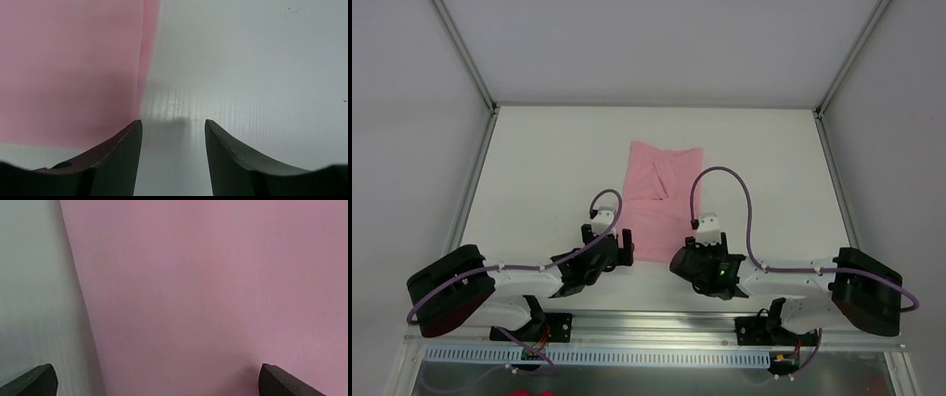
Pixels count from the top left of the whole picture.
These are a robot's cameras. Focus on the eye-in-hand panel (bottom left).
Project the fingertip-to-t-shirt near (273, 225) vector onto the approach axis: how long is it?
Something like 6.2cm.
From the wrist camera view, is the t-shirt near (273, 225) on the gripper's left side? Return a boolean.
false
